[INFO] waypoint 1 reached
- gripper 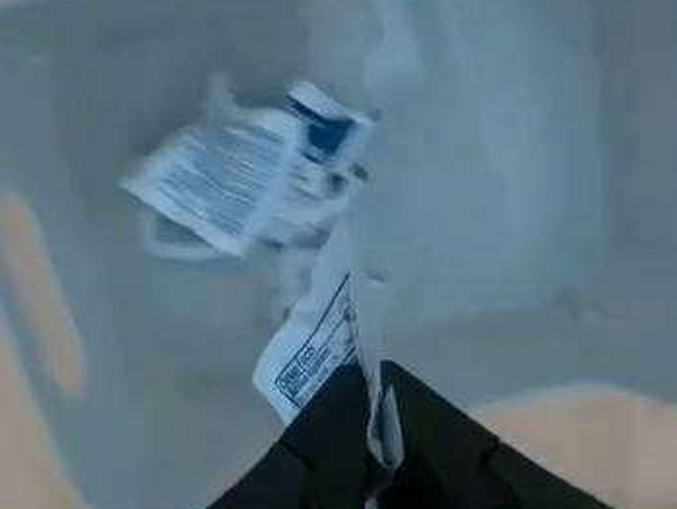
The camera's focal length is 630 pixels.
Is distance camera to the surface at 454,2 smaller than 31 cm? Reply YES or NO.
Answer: YES
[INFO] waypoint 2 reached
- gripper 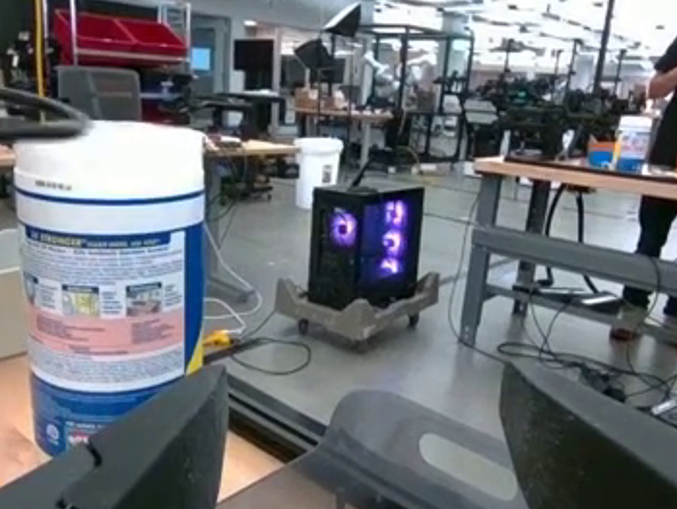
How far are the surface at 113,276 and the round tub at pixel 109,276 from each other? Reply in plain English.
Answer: Roughly 0.2 cm in a straight line.
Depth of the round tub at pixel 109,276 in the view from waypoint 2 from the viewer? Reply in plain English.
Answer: Around 34.5 cm.
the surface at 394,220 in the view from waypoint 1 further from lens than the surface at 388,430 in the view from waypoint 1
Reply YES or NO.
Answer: YES
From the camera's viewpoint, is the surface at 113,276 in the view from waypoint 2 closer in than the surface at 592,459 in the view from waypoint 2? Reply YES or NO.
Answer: NO
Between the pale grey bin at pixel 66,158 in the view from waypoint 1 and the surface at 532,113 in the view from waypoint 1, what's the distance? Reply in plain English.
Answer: They're about 16.1 cm apart.
